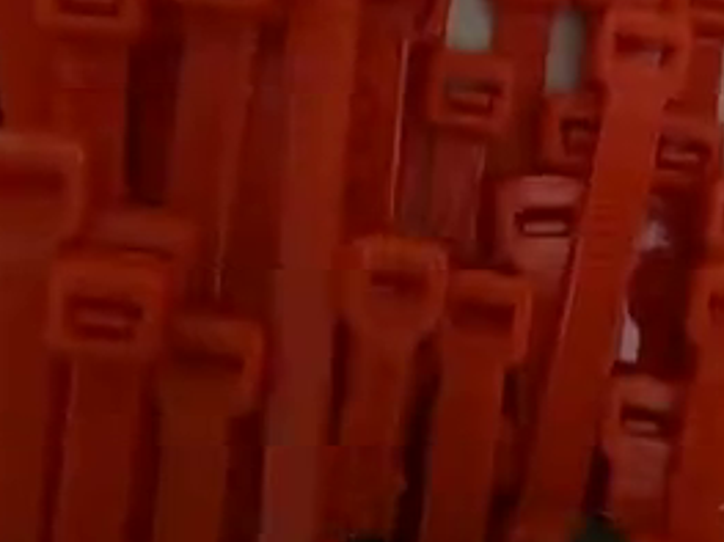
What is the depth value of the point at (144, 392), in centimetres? 9.6 cm
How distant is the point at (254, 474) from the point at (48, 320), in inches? 0.9 in
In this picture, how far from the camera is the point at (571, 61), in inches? 4.3 in
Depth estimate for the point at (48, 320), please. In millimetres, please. 92 mm
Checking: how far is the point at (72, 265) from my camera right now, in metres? 0.090 m
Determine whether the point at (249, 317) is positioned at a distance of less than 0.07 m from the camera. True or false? False
